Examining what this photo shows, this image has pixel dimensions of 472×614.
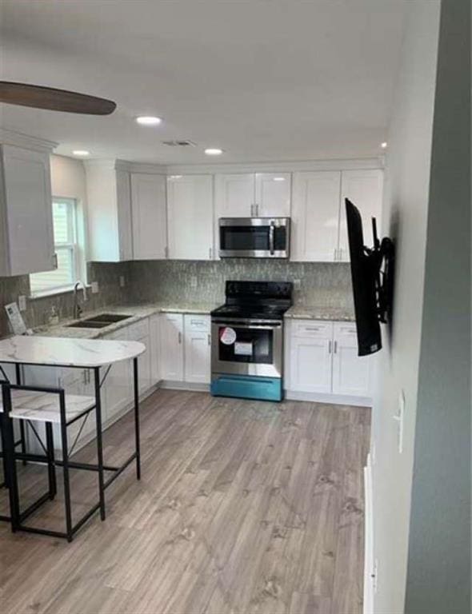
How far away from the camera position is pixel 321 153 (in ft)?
14.1

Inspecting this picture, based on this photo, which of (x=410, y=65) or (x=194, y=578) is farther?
(x=194, y=578)

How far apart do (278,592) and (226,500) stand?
2.87 ft

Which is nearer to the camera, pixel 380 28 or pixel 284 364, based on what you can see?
pixel 380 28

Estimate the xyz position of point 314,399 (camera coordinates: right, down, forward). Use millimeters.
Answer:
(817, 968, 5055)

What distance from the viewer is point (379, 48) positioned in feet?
5.86

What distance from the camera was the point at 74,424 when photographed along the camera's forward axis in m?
3.83

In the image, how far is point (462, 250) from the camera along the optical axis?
75cm

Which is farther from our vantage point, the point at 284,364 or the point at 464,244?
the point at 284,364

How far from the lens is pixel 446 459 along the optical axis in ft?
2.62

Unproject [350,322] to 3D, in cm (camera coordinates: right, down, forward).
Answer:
(112, 15, 473)

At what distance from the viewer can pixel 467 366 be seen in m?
0.78

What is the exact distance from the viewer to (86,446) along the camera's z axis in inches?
157

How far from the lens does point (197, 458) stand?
12.5 feet

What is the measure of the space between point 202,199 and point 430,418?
473 cm

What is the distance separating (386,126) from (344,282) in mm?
2343

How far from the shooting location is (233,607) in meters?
2.29

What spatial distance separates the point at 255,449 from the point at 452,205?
3.48m

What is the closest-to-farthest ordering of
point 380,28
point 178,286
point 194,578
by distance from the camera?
point 380,28 → point 194,578 → point 178,286

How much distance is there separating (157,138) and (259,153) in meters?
1.14

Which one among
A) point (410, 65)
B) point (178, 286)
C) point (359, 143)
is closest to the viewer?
point (410, 65)

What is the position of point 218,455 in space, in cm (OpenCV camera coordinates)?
(-14, 119, 386)

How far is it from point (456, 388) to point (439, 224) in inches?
10.5
